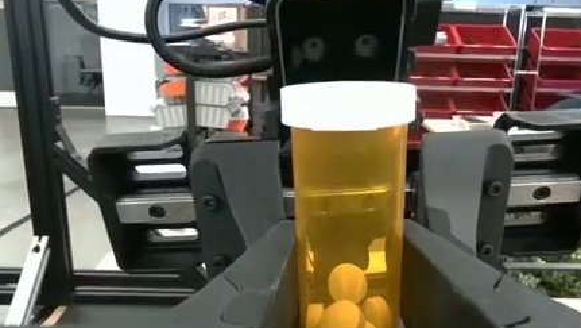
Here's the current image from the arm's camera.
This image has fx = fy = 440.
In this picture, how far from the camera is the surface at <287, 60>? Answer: It's roughly 154 mm from the lens.
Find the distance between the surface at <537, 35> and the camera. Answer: The surface at <537, 35> sits about 3573 mm away.
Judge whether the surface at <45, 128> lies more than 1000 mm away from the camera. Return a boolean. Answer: false
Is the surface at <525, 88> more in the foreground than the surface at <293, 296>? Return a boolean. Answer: false
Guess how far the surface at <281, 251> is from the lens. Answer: Around 84 mm.
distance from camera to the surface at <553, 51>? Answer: Depth: 3599 mm.
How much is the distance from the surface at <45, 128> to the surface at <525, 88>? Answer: That's roughly 3907 mm.
